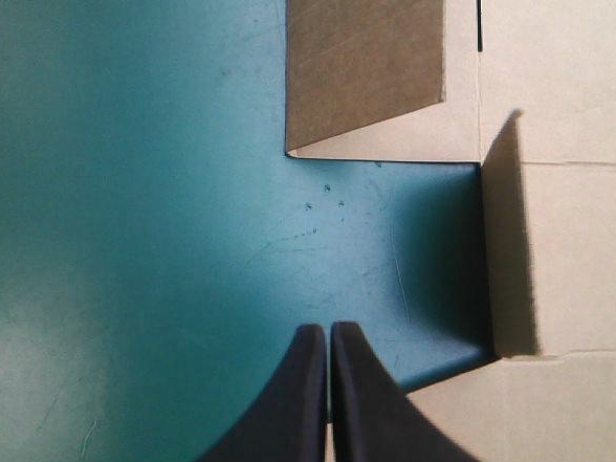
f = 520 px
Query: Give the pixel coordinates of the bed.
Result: I'd need a view that shows the bed, and this one doesn't.
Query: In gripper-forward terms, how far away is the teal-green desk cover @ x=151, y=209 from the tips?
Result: approx. 139 mm
